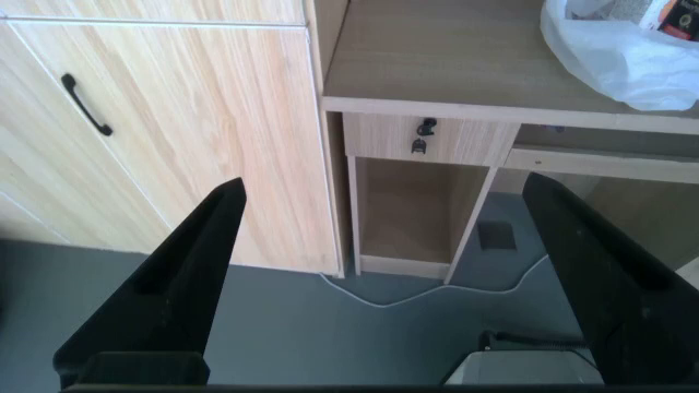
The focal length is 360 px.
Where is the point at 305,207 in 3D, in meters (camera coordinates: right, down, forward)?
(-0.099, 0.003, 0.832)

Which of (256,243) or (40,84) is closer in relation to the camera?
(40,84)

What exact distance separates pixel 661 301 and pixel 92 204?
115.2cm

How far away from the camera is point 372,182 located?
1230 millimetres

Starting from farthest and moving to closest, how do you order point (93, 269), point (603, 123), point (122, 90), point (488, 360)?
point (93, 269) → point (488, 360) → point (122, 90) → point (603, 123)

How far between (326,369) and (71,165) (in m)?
0.820

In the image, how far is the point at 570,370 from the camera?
760 millimetres

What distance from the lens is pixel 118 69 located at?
0.577 m

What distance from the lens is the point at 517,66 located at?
2.003 feet

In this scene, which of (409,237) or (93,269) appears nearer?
(409,237)

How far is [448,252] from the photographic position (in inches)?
41.93

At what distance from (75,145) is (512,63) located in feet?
2.876

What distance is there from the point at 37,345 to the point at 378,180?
3.859 ft

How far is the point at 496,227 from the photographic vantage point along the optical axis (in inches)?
49.18

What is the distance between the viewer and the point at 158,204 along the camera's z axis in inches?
35.61

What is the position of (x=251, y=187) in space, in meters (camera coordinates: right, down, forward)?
(-0.211, -0.043, 0.784)

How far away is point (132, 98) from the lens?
0.623 metres

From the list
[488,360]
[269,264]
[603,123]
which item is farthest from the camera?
[269,264]

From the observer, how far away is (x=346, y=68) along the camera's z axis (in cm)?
61.8

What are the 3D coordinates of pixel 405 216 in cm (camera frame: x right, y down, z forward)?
(18.3, 3.2, 114.8)

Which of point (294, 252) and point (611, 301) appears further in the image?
point (294, 252)

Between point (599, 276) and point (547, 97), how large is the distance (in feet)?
1.836

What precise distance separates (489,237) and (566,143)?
0.646 metres
